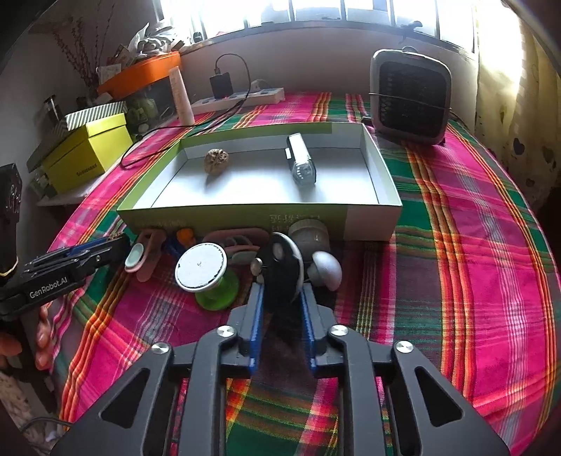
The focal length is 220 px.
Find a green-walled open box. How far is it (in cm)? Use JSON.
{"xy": [231, 216], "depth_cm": 15.0}
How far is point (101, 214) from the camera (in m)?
0.239
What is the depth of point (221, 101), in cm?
43.9
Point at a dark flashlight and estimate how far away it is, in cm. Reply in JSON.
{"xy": [301, 163], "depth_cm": 18.4}
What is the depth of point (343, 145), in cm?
23.8
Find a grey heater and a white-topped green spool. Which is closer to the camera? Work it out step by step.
Grey heater: at (410, 98), depth ≈ 20.0 cm
White-topped green spool: at (203, 270), depth ≈ 11.6 cm
Compare the depths: 11.6 < 20.0
Closer to the camera: white-topped green spool
